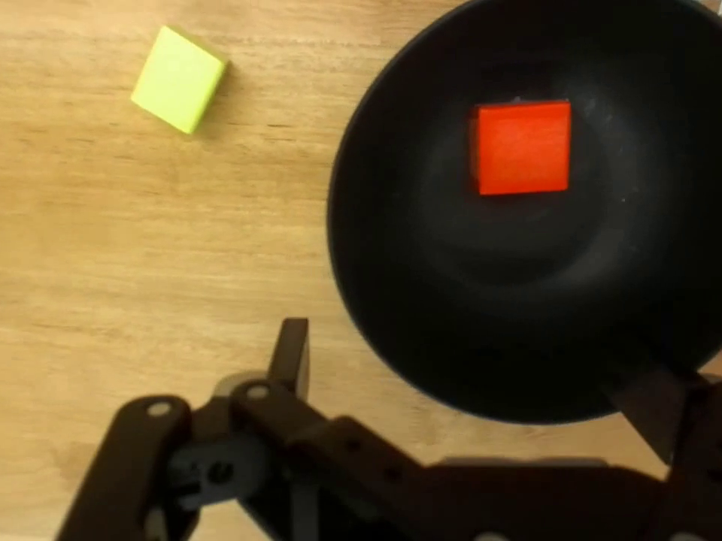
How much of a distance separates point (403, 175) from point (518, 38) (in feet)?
0.24

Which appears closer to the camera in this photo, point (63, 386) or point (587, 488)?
point (587, 488)

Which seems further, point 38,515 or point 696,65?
point 38,515

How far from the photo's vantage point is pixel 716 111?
21.2 centimetres

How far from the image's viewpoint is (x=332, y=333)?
0.970ft

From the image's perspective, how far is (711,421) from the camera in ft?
0.33

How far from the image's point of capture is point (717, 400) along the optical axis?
0.371 ft

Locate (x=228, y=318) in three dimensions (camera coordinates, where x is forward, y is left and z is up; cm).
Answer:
(29.5, 7.1, -2.6)

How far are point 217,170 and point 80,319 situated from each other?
11.6cm

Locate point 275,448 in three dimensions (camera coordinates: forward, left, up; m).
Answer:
(0.101, 0.016, -0.033)

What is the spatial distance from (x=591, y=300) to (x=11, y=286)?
30.0cm

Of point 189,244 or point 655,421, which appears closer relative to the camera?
point 655,421

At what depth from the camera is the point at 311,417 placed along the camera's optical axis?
4.11 inches

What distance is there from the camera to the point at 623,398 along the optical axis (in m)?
0.15

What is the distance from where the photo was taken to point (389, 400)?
308 millimetres

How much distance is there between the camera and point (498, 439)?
0.32m

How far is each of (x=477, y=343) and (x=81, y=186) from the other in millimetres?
210

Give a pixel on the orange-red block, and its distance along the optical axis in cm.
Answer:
(525, 147), 23.2 cm
